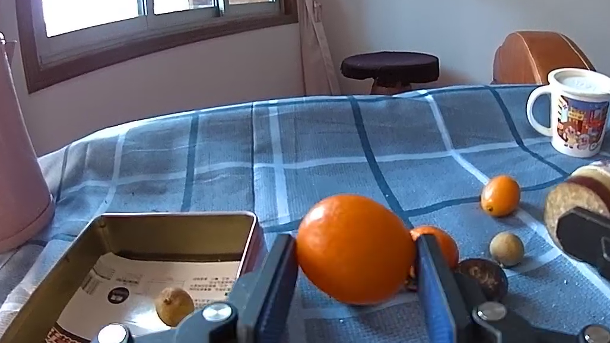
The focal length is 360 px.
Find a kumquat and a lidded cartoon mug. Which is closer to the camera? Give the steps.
Kumquat: at (500, 196), depth: about 30.0 cm
Lidded cartoon mug: at (579, 113), depth: about 38.3 cm
Comparison: 30.0 < 38.3
Closer: kumquat
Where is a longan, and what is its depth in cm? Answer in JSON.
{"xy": [506, 250], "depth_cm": 24.1}
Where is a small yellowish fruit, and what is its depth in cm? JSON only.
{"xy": [174, 306], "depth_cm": 19.0}
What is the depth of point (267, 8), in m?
2.12
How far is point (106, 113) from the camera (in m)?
1.07
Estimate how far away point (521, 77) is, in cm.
139.9
